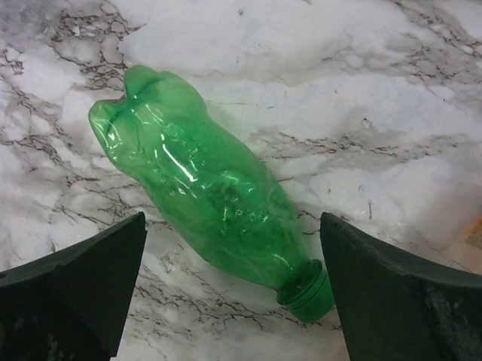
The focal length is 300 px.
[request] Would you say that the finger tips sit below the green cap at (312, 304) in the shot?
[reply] No
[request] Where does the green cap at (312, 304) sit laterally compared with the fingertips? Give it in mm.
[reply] 41 millimeters right
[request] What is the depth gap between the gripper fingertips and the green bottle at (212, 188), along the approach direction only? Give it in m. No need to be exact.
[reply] 0.01 meters
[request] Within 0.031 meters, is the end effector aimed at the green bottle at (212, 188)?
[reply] Yes
